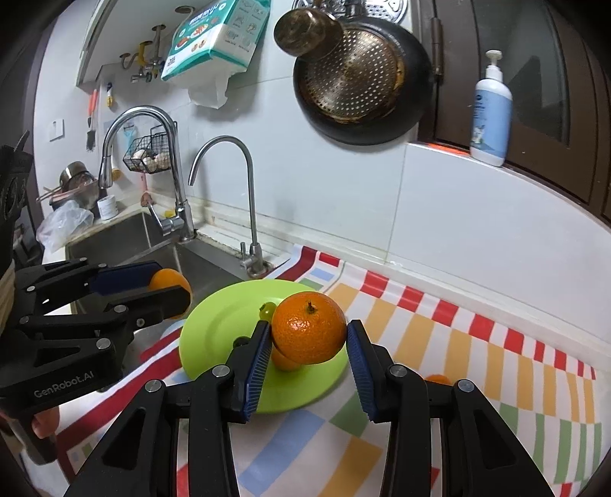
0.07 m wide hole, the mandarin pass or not yes
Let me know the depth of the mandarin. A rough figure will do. ~0.11 m
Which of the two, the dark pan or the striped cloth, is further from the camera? the striped cloth
